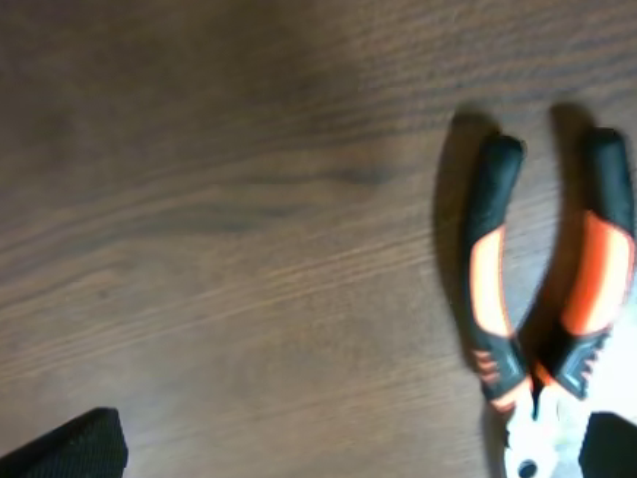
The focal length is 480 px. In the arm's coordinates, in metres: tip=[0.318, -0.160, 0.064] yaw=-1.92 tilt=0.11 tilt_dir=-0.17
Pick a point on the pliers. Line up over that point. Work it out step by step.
Pliers: at (598, 278)
Going straight down, the gripper lands at: (357, 292)
Error right in the image ~ 0.075 m
Error up in the image ~ 0.013 m
Image right, in the arm's axes = (cos(yaw), sin(yaw)) = (cos(-1.92), sin(-1.92)) = (-0.342, -0.940)
Image up, in the arm's axes = (-sin(yaw), cos(yaw)) = (0.940, -0.342)
Move = error right * image right + error up * image up = 0.075 * (-0.342, -0.940) + 0.013 * (0.940, -0.342) = (-0.013, -0.075) m
New position = tip + move = (0.318, -0.160) + (-0.013, -0.075) = (0.305, -0.235) m
Distance to move = sqrt((-0.013)**2 + (-0.075)**2) = 0.076 m
Lined up to begin with (within 0.02 m)? 0.076 >= 0.02, so no
